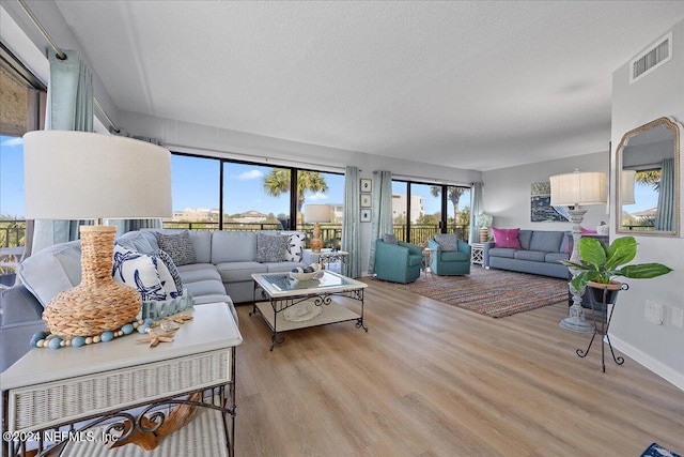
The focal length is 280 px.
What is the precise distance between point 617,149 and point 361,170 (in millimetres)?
3673

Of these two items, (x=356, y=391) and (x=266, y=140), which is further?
(x=266, y=140)

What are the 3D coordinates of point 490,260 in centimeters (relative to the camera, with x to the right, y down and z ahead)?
(336, 73, 636)

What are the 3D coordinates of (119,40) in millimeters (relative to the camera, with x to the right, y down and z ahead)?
(-1709, -1442, 2152)

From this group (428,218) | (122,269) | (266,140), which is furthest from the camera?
(428,218)

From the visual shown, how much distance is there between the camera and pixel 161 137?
378 cm

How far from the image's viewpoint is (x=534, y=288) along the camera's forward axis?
447cm

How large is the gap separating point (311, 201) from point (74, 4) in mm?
3715

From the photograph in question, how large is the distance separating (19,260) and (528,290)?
18.2 feet

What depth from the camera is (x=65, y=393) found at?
2.60 ft

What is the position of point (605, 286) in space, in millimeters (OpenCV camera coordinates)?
(1976, 433, 2105)

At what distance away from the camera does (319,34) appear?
2.09 m

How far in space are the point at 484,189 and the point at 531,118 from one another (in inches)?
155

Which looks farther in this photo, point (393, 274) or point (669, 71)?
point (393, 274)

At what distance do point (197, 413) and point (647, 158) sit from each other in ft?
11.3

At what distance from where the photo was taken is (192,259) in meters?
3.59

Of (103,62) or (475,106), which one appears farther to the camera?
(475,106)

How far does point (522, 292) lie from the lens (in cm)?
420

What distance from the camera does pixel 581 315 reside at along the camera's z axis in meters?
2.82

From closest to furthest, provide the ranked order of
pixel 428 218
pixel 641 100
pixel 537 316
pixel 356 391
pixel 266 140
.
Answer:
pixel 356 391 → pixel 641 100 → pixel 537 316 → pixel 266 140 → pixel 428 218

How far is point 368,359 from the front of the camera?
2.15 metres

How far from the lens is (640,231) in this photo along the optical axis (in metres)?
2.18

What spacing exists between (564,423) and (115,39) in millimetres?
3846
